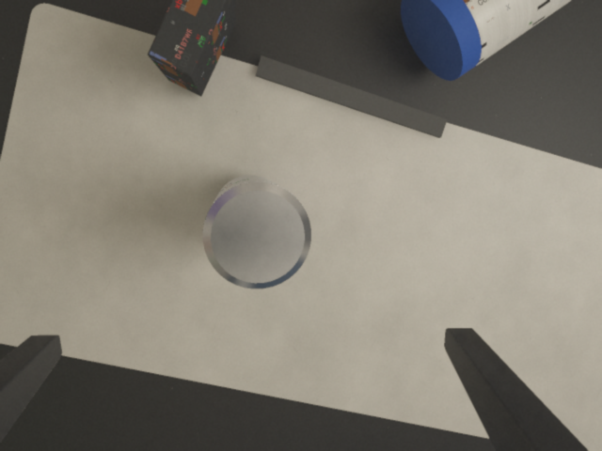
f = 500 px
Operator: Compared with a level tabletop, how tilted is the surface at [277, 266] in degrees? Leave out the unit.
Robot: 0
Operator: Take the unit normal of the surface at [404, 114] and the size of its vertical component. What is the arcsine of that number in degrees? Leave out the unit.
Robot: 90
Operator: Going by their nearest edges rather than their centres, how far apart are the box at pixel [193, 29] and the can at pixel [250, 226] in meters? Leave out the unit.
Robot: 0.062
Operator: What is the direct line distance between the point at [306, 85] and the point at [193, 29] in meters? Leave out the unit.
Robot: 0.110
